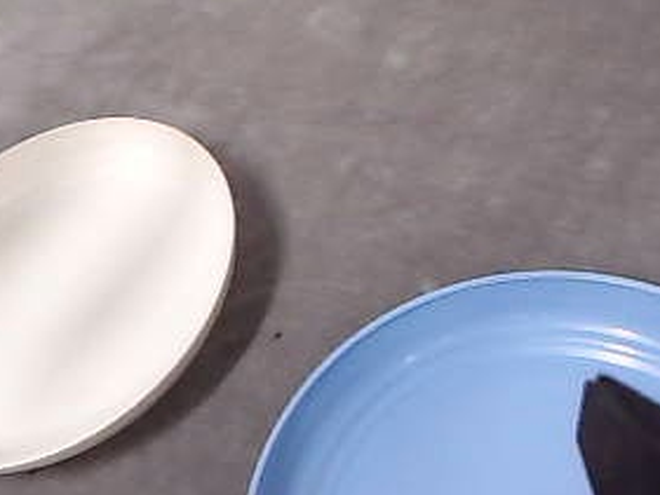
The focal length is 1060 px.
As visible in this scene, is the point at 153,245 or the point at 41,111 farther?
the point at 41,111

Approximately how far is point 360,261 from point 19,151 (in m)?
0.211

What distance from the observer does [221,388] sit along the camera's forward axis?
455 mm

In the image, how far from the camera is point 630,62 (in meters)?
0.498

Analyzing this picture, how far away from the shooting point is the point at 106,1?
663mm

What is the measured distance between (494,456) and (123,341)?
17.3 centimetres

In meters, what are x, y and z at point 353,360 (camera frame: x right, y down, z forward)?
(0.008, 0.042, 0.411)

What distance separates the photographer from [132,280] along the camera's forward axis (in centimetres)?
50.0

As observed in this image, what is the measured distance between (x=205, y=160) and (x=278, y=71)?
8.8cm

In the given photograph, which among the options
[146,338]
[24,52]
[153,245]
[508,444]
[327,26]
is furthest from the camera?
[24,52]

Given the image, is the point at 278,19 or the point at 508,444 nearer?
the point at 508,444

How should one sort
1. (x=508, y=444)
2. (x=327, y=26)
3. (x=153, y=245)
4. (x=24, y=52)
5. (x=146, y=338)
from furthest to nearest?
(x=24, y=52), (x=327, y=26), (x=153, y=245), (x=146, y=338), (x=508, y=444)

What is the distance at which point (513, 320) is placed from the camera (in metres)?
0.414

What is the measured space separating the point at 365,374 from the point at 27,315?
0.188 m

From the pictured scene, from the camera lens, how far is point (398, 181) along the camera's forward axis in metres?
0.496

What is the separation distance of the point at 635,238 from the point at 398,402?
0.385 feet

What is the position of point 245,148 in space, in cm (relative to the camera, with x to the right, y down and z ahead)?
(-4.3, -5.1, 54.1)

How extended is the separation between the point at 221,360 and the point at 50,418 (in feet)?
0.262

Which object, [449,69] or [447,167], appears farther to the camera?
[449,69]

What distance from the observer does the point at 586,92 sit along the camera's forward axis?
0.494m

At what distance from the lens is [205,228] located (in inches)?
19.29

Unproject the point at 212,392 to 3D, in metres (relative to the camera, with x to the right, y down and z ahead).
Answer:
(-0.050, 0.062, 0.455)

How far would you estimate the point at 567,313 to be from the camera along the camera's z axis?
0.409 m
